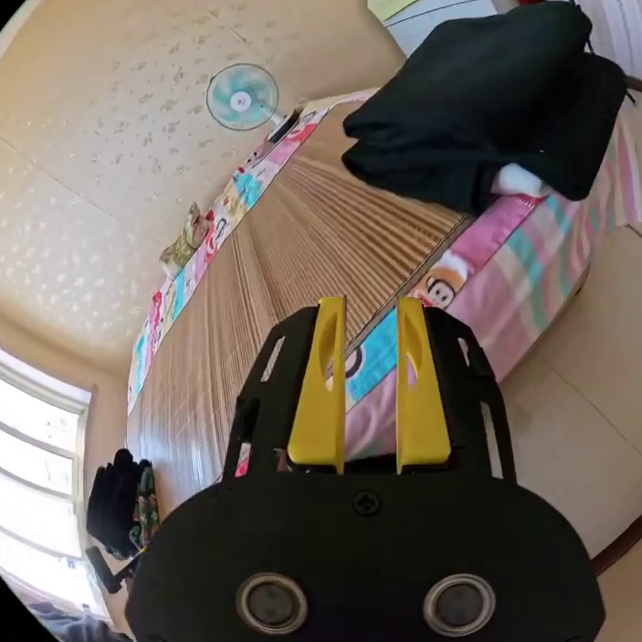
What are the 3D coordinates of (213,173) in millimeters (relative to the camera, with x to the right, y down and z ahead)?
(-566, -713, 1109)

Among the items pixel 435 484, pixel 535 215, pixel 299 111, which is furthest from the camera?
pixel 299 111

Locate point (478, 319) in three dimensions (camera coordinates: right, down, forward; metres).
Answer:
(0.132, 0.000, 0.188)

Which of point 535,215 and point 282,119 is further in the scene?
point 282,119

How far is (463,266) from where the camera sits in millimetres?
192

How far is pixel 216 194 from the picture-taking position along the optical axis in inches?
46.83

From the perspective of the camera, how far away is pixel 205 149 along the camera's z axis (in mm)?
1008

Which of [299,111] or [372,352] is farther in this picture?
[299,111]

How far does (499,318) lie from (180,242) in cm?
139.9

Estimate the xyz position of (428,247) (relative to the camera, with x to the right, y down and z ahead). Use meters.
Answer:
(0.105, -0.072, 0.228)

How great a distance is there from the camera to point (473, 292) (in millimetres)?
184

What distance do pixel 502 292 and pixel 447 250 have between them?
0.211ft

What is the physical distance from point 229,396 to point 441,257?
0.474 meters

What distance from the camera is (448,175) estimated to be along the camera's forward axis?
19.1cm

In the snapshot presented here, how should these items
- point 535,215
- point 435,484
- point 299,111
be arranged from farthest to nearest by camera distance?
point 299,111 → point 535,215 → point 435,484

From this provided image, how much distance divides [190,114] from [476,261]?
1336 mm

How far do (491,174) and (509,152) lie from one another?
0.031m

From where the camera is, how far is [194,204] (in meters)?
1.133

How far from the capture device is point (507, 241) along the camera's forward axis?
0.169 meters

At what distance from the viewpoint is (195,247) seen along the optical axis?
1.170 m

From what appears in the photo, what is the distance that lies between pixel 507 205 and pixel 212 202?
1.380 m

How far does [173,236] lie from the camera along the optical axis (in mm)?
1306

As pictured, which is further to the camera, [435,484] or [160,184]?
[160,184]
